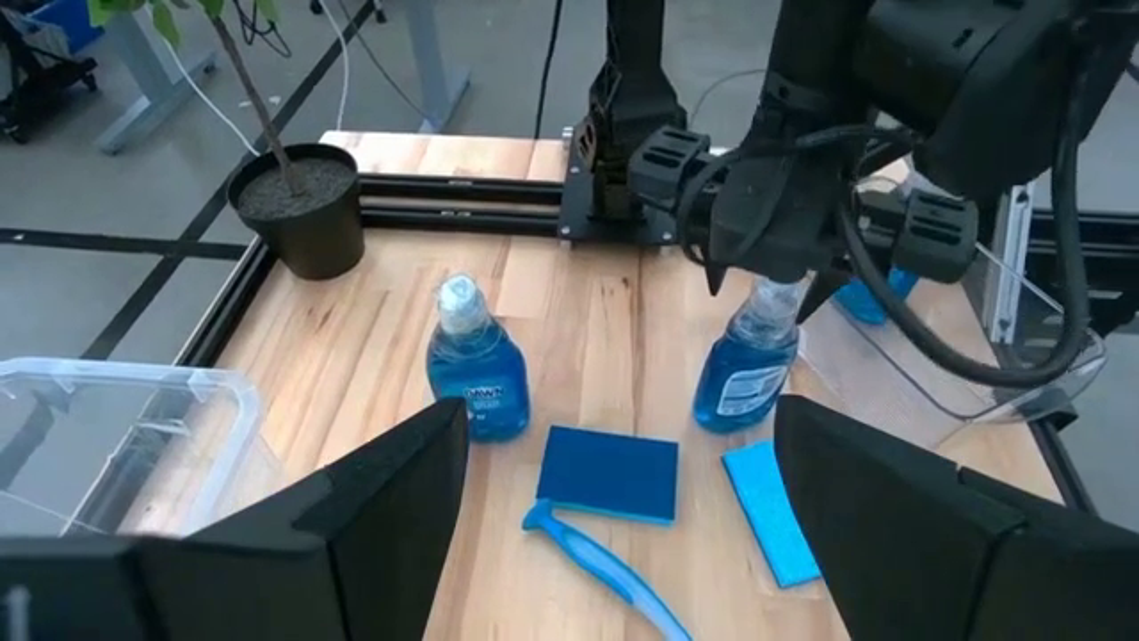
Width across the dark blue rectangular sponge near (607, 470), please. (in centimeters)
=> Just about 6 centimetres.
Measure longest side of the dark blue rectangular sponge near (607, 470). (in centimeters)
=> That's around 10 centimetres.
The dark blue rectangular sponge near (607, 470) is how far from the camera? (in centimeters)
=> 45 centimetres.
